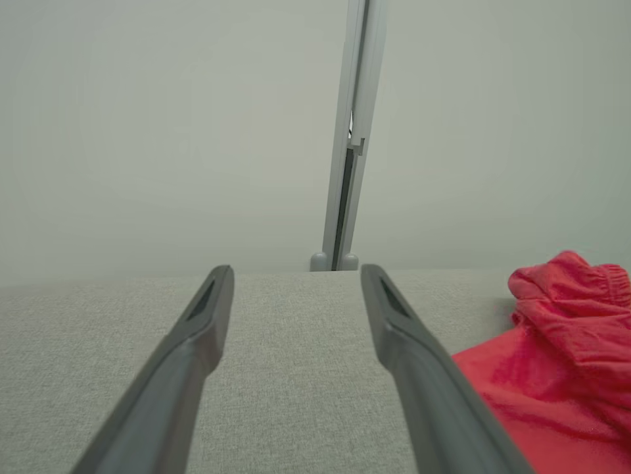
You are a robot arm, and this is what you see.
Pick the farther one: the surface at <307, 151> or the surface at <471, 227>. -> The surface at <471, 227> is farther.
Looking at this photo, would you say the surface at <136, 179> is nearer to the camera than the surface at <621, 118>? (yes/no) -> yes
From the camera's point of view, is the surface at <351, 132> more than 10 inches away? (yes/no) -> yes
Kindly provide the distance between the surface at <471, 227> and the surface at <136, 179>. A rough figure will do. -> Roughly 31 inches in a straight line.
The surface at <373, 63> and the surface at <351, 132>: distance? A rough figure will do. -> Roughly 5 inches in a straight line.
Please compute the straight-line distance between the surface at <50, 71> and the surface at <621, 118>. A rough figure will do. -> Roughly 47 inches in a straight line.
